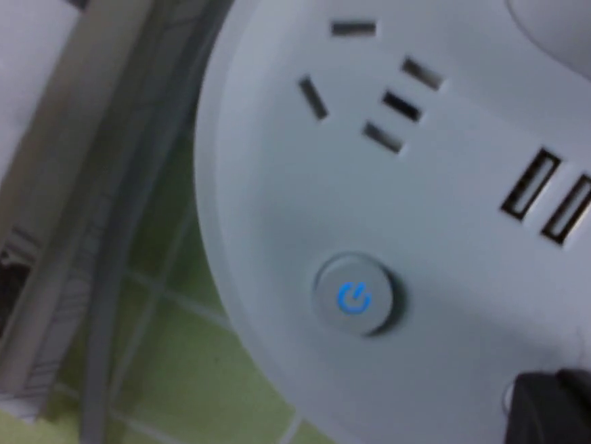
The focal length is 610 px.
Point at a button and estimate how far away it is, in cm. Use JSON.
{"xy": [352, 297], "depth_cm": 11.8}
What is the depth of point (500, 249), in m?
0.115
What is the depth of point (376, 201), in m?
0.114
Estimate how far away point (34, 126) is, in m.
0.110
